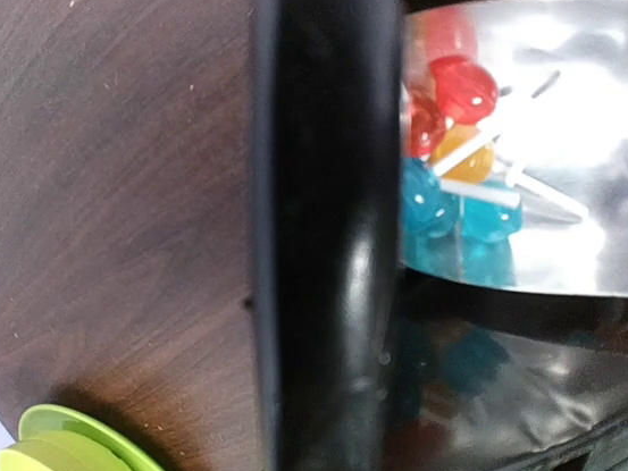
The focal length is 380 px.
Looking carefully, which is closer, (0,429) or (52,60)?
(52,60)

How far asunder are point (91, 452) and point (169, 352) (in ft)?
0.277

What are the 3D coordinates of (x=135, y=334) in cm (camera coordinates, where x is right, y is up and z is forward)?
(-8.9, -4.8, 17.2)

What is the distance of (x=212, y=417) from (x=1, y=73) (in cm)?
22.6

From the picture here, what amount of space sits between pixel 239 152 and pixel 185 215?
0.035 metres

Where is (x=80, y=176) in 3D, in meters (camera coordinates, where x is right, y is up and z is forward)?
(-0.112, 0.029, 0.158)

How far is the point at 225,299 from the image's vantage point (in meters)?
0.160

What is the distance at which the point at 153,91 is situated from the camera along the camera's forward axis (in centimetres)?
14.5

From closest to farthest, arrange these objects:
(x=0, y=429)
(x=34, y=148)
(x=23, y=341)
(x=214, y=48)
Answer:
(x=214, y=48) → (x=34, y=148) → (x=23, y=341) → (x=0, y=429)

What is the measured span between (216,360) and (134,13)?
6.48 inches

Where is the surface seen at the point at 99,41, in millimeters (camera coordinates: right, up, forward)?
(-99, 91, 144)

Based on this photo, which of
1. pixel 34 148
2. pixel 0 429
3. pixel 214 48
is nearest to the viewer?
pixel 214 48

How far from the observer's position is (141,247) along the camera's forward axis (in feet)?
0.528

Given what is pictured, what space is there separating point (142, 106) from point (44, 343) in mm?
154

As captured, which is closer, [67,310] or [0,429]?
[67,310]

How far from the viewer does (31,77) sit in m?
0.152

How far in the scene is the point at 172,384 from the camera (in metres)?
0.175

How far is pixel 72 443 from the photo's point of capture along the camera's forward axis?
0.164m

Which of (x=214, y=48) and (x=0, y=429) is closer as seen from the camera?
(x=214, y=48)

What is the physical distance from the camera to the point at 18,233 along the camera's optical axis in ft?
0.564

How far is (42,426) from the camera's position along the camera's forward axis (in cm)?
18.2

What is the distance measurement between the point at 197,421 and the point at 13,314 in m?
0.138

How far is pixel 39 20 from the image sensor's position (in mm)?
145
